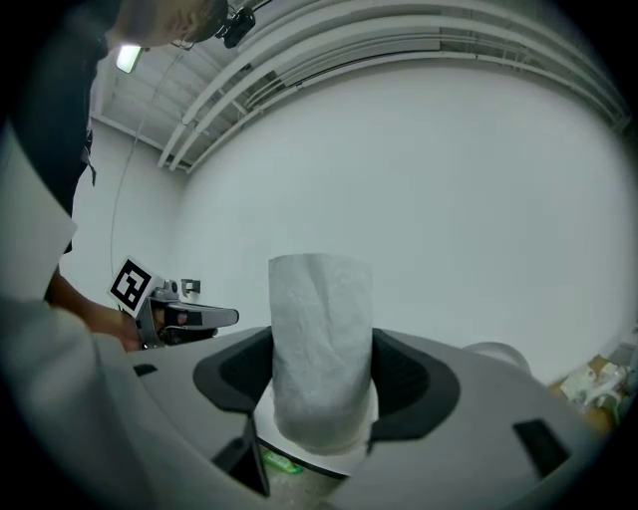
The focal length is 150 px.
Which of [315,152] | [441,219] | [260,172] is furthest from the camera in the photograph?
[260,172]

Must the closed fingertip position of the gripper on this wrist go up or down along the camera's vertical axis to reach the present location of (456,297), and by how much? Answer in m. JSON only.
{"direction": "down", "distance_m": 0.084}

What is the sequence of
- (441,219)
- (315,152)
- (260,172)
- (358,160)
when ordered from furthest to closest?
(260,172), (315,152), (358,160), (441,219)

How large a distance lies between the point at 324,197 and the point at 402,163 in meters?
0.354

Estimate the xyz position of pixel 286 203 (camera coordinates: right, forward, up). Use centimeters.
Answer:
(-16.5, 71.3, 24.7)

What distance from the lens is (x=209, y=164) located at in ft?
4.521

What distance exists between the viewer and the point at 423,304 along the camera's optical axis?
1.334 feet

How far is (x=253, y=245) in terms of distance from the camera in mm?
762

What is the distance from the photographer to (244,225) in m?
0.829

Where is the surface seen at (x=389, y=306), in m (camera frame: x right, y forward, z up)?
(0.225, 0.450, -0.172)

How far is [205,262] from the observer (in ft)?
3.239

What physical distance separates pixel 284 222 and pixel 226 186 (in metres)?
0.778

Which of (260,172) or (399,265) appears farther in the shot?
(260,172)

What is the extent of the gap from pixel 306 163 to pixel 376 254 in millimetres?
579

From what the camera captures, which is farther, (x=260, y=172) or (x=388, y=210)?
(x=260, y=172)

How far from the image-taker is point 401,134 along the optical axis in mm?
528

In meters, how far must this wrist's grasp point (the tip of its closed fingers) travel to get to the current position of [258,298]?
0.674

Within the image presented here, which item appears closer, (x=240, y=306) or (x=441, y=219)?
(x=441, y=219)

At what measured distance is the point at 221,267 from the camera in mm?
873

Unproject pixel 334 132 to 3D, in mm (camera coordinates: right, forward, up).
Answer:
(77, 680, 649)

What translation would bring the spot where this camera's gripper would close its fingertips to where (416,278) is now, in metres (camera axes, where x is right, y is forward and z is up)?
(0.314, 0.324, -0.026)

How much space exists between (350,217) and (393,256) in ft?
0.705

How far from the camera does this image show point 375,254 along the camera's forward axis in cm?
50.0

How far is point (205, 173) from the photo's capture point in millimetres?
1369

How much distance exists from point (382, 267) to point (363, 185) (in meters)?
0.332

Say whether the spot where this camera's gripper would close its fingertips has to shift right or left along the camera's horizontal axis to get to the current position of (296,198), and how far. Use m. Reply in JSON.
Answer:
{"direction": "left", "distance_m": 0.106}

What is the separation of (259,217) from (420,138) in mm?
875
